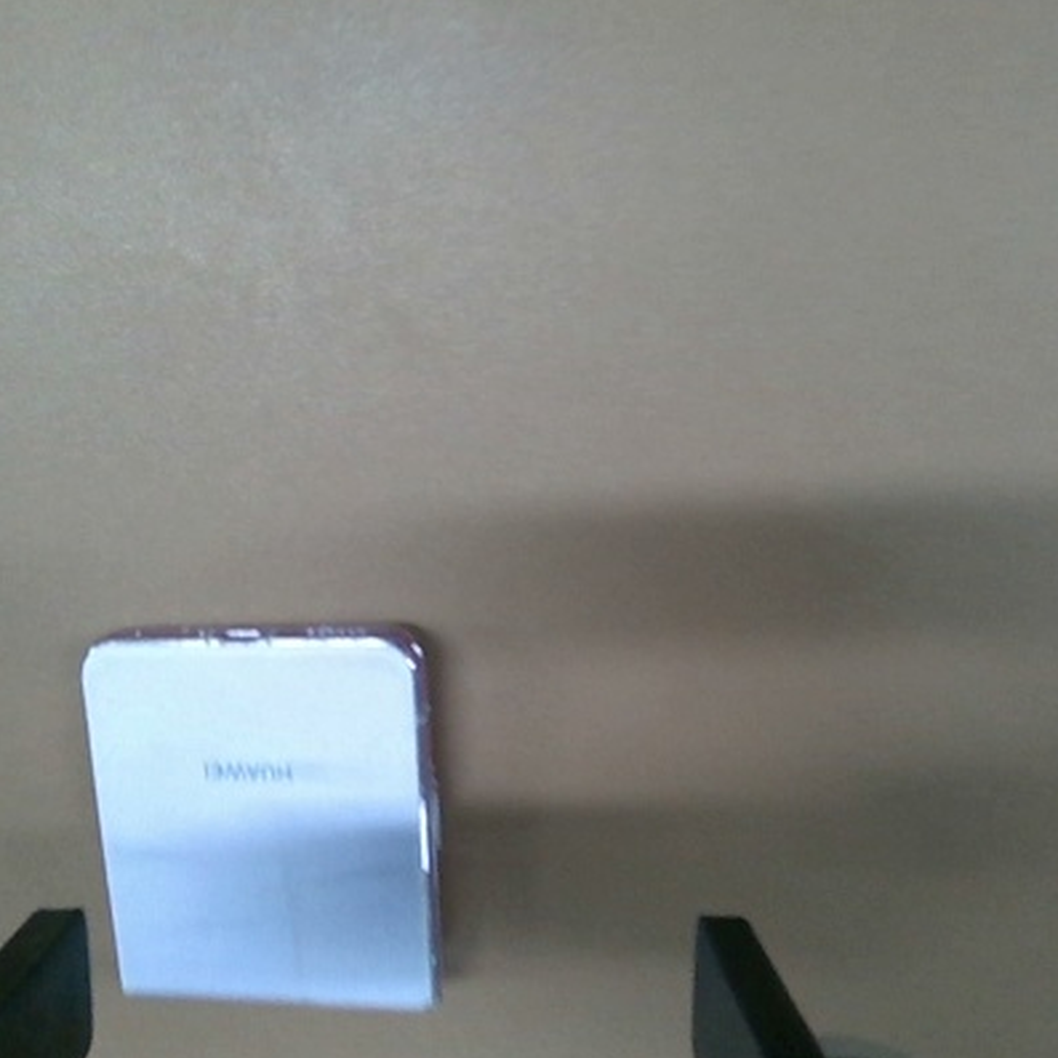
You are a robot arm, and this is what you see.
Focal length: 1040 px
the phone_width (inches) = 3
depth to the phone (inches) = 8
